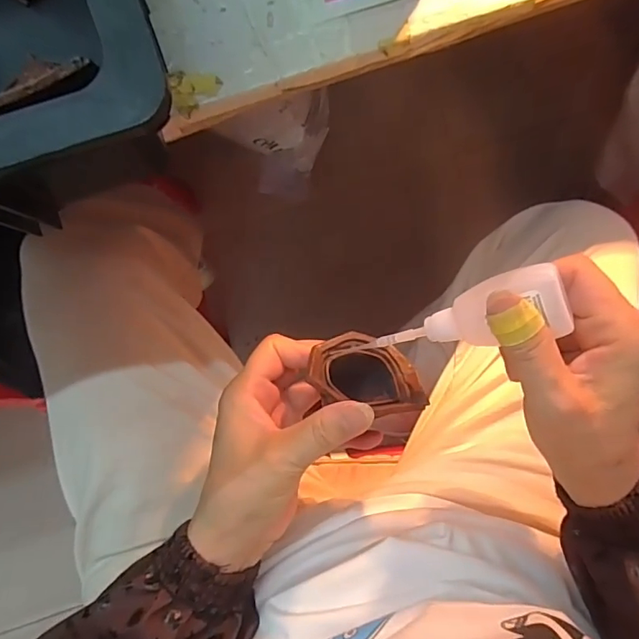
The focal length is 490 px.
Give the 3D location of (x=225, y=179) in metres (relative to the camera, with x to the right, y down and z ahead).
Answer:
(-0.175, -0.261, 0.922)

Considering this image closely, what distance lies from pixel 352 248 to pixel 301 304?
140mm

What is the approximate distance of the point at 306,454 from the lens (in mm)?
247

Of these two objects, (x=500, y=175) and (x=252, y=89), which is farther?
(x=500, y=175)

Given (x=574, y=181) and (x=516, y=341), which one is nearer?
(x=516, y=341)

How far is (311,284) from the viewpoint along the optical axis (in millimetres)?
909

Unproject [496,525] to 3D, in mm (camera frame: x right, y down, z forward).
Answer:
(119, 138, 331)

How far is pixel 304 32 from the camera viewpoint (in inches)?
9.98

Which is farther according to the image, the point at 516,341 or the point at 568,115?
the point at 568,115

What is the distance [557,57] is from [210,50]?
32.44 inches

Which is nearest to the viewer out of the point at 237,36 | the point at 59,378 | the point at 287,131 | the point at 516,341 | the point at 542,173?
the point at 516,341

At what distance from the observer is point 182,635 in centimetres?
25.3

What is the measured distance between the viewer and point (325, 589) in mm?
285

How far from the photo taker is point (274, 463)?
24.7 cm

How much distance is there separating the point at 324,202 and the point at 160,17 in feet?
2.170

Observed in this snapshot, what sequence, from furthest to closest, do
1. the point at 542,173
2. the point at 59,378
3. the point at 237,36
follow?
the point at 542,173
the point at 59,378
the point at 237,36

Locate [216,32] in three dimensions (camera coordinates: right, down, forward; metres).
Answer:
(-0.053, -0.147, 0.252)

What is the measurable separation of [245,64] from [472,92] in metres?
0.759

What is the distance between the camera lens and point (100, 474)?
325 millimetres

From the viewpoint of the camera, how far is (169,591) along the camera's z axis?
0.254 m

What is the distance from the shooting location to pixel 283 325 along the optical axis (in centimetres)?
89.6

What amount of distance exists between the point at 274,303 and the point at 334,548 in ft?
2.030

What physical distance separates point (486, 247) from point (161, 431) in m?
0.343
